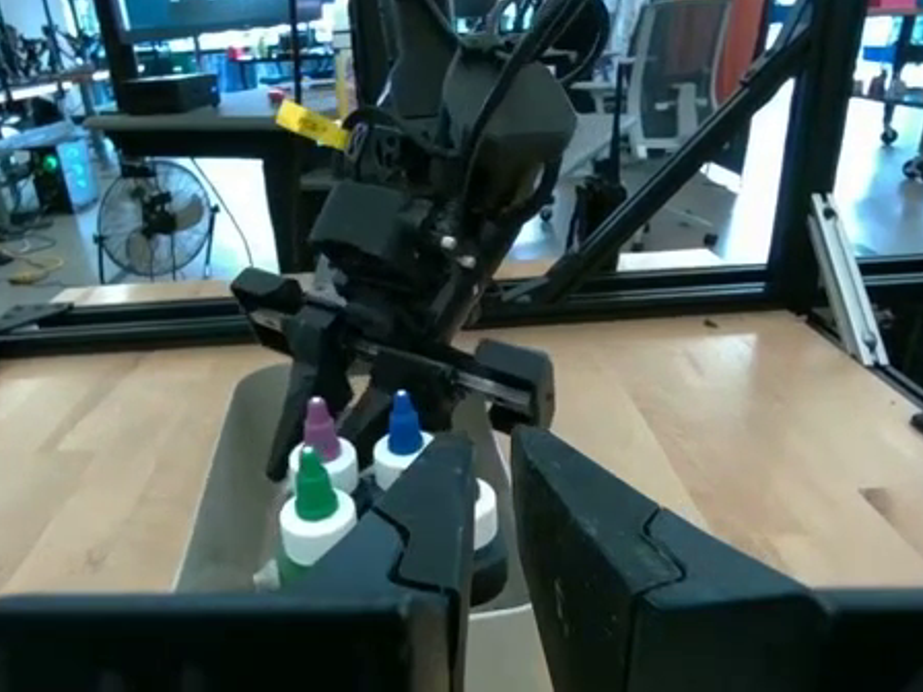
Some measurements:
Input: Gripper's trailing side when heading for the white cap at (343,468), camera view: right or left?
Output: right
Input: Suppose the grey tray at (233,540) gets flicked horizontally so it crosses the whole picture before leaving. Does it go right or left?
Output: right
